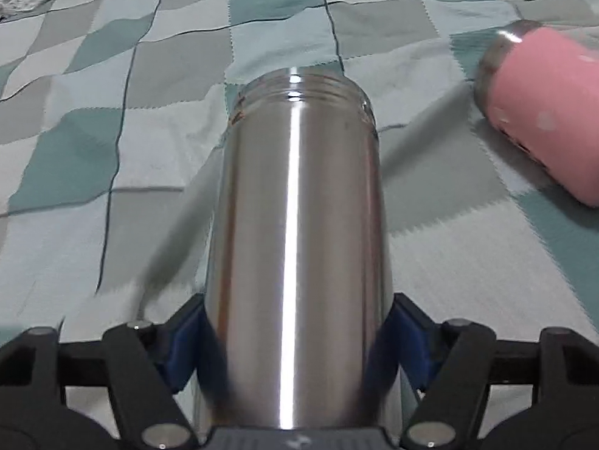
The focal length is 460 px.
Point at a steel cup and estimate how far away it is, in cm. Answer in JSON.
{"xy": [298, 243], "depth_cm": 12.5}
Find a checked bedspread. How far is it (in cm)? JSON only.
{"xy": [61, 164], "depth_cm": 33.7}
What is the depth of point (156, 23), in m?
0.482
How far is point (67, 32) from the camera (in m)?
0.526
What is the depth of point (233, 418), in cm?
10.5
